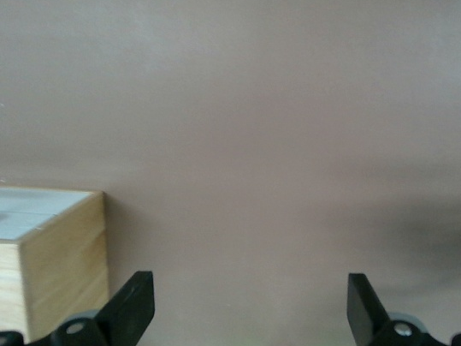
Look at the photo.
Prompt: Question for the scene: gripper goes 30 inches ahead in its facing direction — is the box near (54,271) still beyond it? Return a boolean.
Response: false

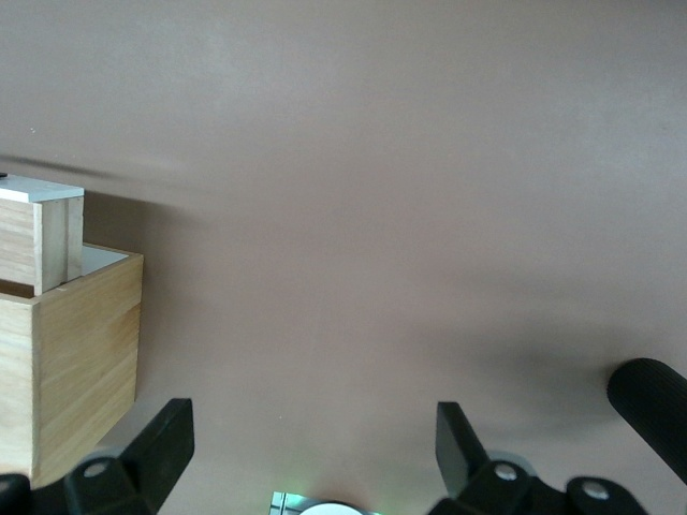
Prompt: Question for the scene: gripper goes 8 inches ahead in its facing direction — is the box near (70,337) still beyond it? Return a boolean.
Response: true

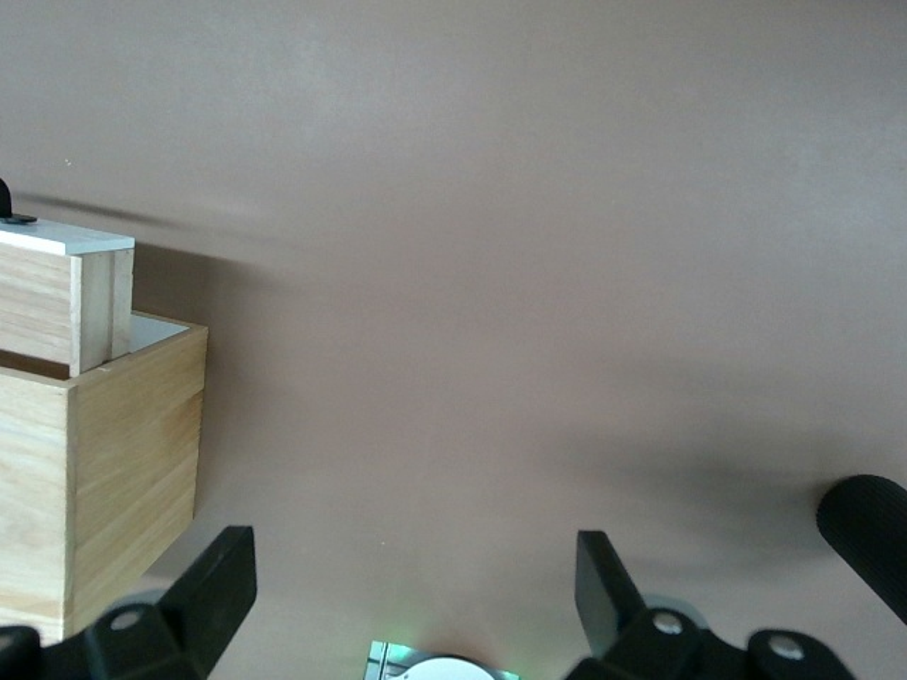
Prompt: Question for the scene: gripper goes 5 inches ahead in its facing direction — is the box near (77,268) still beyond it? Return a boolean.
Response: true

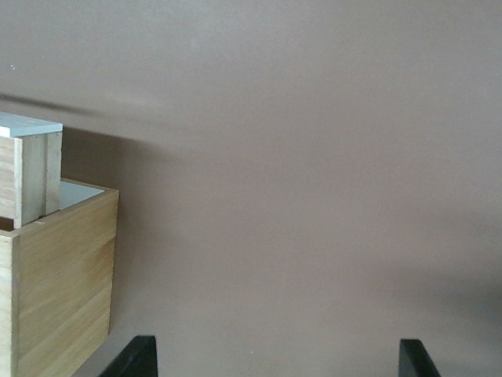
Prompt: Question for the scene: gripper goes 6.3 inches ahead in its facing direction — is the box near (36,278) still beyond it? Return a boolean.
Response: true

